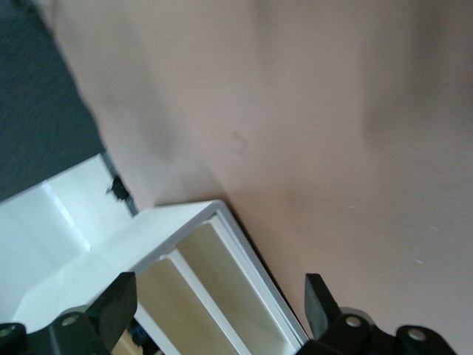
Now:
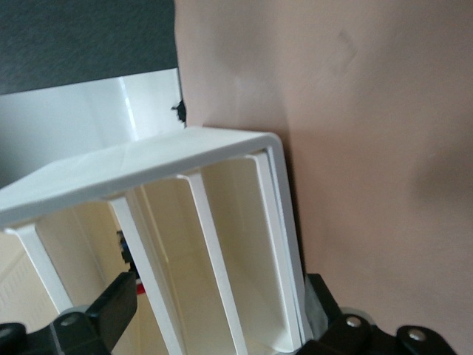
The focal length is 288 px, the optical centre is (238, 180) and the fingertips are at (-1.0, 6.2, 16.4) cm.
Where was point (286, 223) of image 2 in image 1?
[252, 260]
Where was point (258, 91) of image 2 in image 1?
[192, 172]
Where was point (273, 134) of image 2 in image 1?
[217, 200]
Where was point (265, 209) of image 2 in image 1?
[233, 255]
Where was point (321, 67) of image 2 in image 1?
[230, 152]
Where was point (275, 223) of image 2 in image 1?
[244, 263]
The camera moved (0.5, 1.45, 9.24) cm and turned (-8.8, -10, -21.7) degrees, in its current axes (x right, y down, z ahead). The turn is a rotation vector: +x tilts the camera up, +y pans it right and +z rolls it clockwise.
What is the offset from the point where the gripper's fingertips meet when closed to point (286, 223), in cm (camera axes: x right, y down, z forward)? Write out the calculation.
In image 1: (252, 260)
Lens distortion: small
Corrected for the turn = (252, 260) rotated by (8.8, 10, 21.7) degrees = (279, 225)
Parallax in x = 279 - 286 = -7 px, too small to triangulate
Depth by eye ~ 29.6 cm
Right of the camera = (x - centre x) * depth / focal length = (286 - 238) * 29.6 / 288 = 4.9 cm
Down from the camera = (y - centre y) * depth / focal length = (223 - 180) * 29.6 / 288 = 4.4 cm
From the fingertips = (right, down, depth) - fingertips = (4.9, 4.4, 29.6) - (-1.0, 6.2, 16.4) = (5.9, -1.8, 13.2) cm
Would the fingertips close on that exact spot? no
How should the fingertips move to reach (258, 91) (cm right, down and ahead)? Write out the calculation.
In image 1: (192, 172)
Lens distortion: small
Corrected for the turn = (192, 172) rotated by (8.8, 10, 21.7) degrees = (256, 121)
Parallax in y = 121 - 91 = 30 px
Pixels from centre = 121 - 180 = -59 px
Depth = (focal length * move down - pixels from centre * move ahead) / parallax = (288 * 1.45 - (-59) * 9.24) / 30 = (417.6 - (-545.16)) / 30 = 962.76 / 30 = 32.1 cm
Right of the camera = (x - centre x) * depth / focal length = (258 - 238) * 32.1 / 288 = 2.2 cm
Down from the camera = (y - centre y) * depth / focal length = (91 - 180) * 32.1 / 288 = -9.9 cm
From the fingertips = (right, down, depth) - fingertips = (2.2, -9.9, 32.1) - (-1.0, 6.2, 16.4) = (3.2, -16.1, 15.7) cm
Would the fingertips close on that exact spot? no
